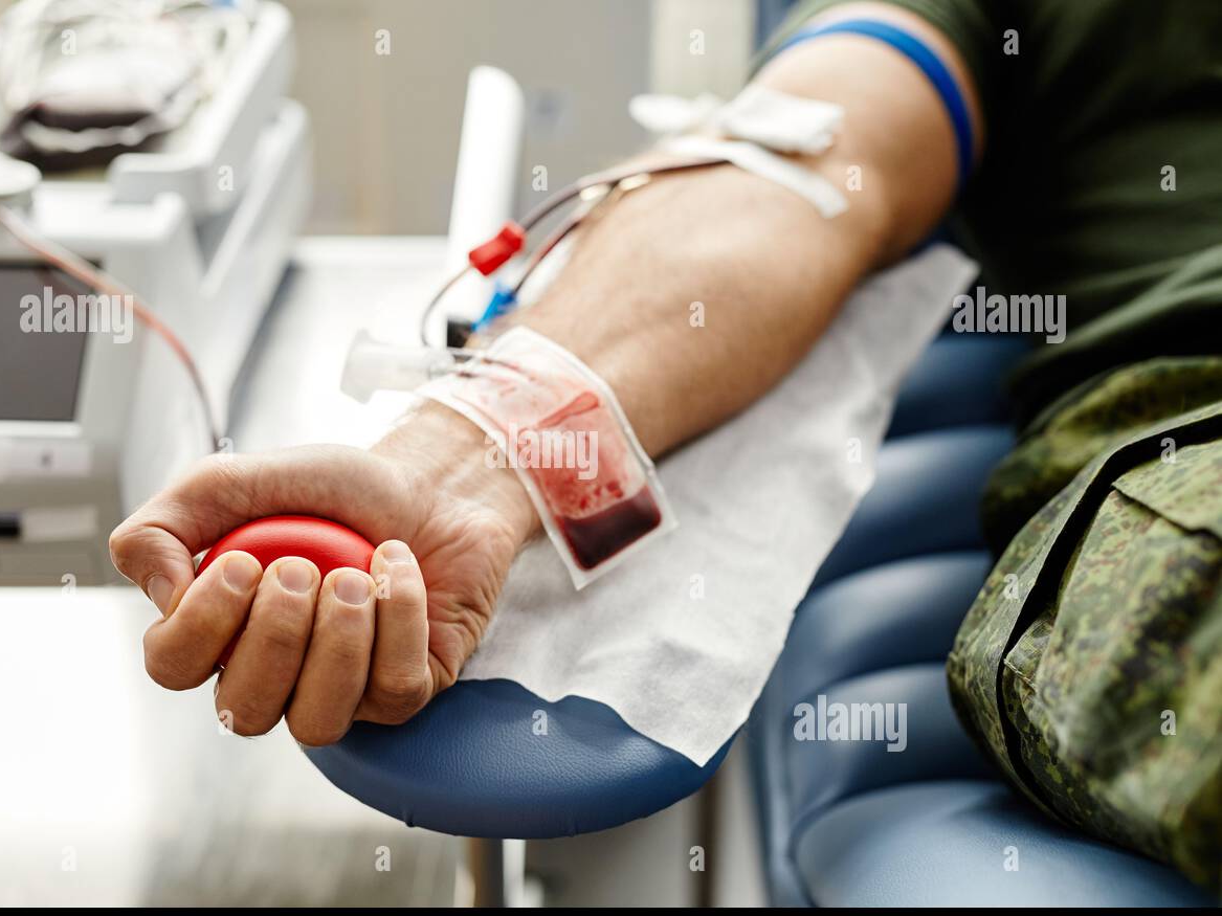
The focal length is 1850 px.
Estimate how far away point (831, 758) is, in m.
0.869
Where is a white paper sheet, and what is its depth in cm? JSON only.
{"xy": [727, 535], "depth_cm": 80.3}
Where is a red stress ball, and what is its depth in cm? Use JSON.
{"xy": [294, 542], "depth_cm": 68.6}
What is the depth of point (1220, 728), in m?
0.613
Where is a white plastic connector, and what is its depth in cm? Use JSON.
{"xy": [391, 366], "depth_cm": 81.5}
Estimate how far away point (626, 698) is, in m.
0.729
